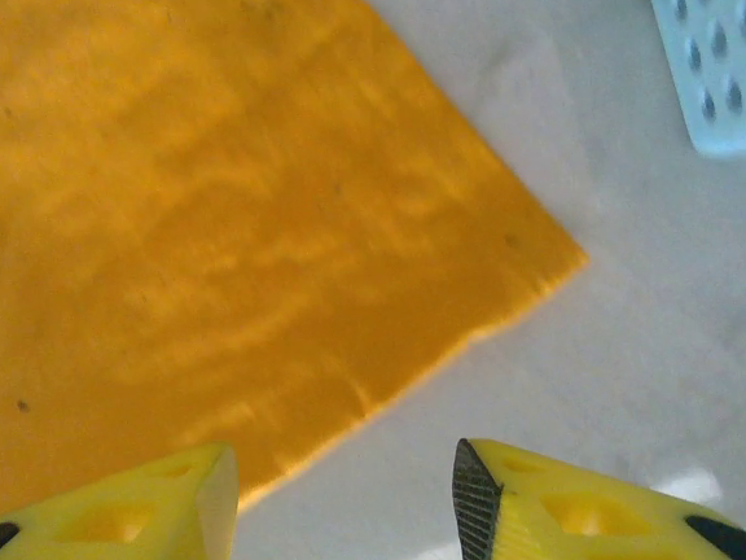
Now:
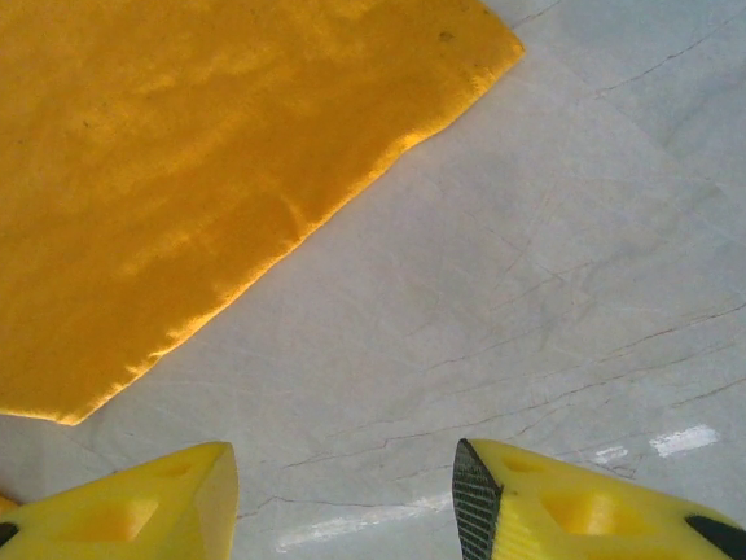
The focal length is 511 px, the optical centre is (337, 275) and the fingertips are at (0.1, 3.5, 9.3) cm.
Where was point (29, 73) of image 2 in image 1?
[85, 248]
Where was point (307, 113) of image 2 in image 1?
[373, 301]
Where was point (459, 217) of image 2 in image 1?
[524, 403]
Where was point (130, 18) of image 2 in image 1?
[190, 203]
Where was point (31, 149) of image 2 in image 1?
[87, 320]
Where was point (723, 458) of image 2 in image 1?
out of view
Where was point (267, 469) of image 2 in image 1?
out of view
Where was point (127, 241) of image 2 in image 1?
[186, 411]
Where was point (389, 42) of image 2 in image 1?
[455, 241]
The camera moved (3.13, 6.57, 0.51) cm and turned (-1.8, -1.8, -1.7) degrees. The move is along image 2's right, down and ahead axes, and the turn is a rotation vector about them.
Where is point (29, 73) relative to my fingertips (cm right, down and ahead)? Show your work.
In image 1: (85, 248)
Lens distortion: small
With the camera's turn undone = (85, 248) rotated by (1.8, 1.8, 1.7) degrees = (105, 225)
Parallax in y = 225 - 73 = 152 px
Pixels from centre = 225 - 275 = -50 px
Depth = (focal length * move down - pixels from centre * move ahead) / parallax = (511 * 6.57 - (-50) * 0.51) / 152 = (3357.27 - (-25.5)) / 152 = 3382.77 / 152 = 22.3 cm
Right of the camera: about -13.6 cm
Down from the camera: about -8.9 cm
Offset = (right, down, depth) - fingertips = (-13.6, -8.9, 22.3) - (0.1, 3.5, 9.3) = (-13.7, -12.4, 13.0) cm
Between the fingers? no
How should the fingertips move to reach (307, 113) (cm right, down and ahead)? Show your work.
In image 1: (373, 301)
Lens distortion: small
With the camera's turn undone = (373, 301) rotated by (1.8, 1.8, 1.7) degrees = (389, 286)
Parallax in y = 286 - 113 = 173 px
Pixels from centre = 286 - 275 = 11 px
Depth = (focal length * move down - pixels from centre * move ahead) / parallax = (511 * 6.57 - 11 * 0.51) / 173 = (3357.27 - 5.61) / 173 = 3351.66 / 173 = 19.4 cm
Right of the camera = (x - centre x) * depth / focal length = (307 - 337) * 19.4 / 511 = -1.1 cm
Down from the camera = (y - centre y) * depth / focal length = (113 - 275) * 19.4 / 511 = -6.2 cm
Offset = (right, down, depth) - fingertips = (-1.1, -6.2, 19.4) - (0.1, 3.5, 9.3) = (-1.2, -9.7, 10.1) cm
Between the fingers? no
